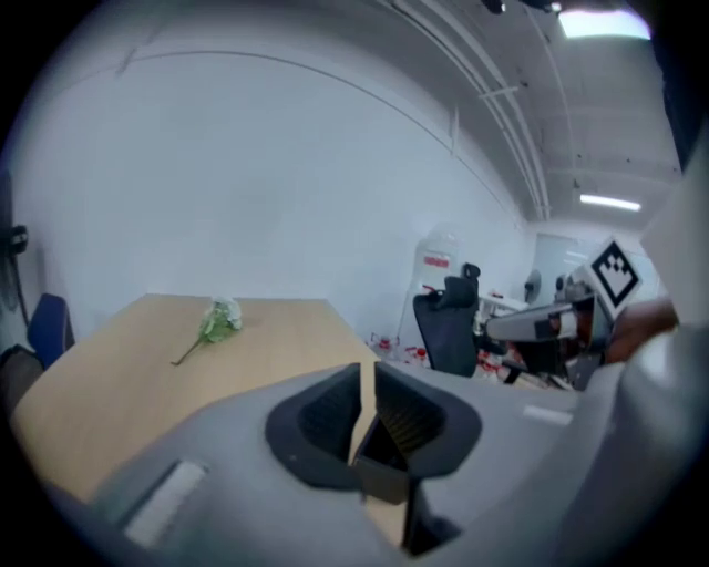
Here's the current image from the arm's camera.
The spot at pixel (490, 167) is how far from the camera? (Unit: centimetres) 165.5 centimetres.
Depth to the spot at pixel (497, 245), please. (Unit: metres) 2.134 metres.
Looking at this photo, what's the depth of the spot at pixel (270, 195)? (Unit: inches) 28.0 inches.
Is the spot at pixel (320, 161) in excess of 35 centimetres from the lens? Yes.
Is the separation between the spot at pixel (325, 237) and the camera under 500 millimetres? No.
